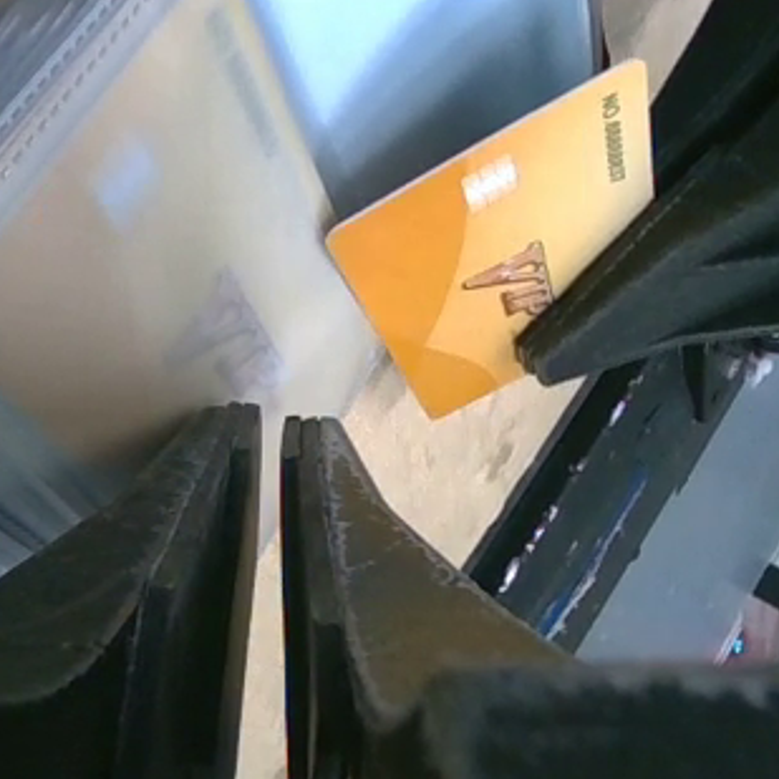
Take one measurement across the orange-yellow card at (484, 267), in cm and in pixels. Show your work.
Physical span ≈ 5.3 cm
Edges: (378, 330), (652, 170)
Span in pixels = √((652 - 378)² + (330 - 170)²) = 317 px
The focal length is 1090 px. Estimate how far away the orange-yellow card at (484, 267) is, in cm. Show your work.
Distance = focal length × physical span / span in pixels = 1090 × 5.3 / 317 = 18.2 cm
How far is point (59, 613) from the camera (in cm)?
7.9
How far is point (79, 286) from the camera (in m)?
0.12
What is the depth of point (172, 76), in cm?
12.2
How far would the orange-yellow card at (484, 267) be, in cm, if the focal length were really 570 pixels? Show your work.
Distance = focal length × physical span / span in pixels = 570 × 5.3 / 317 = 9.5 cm
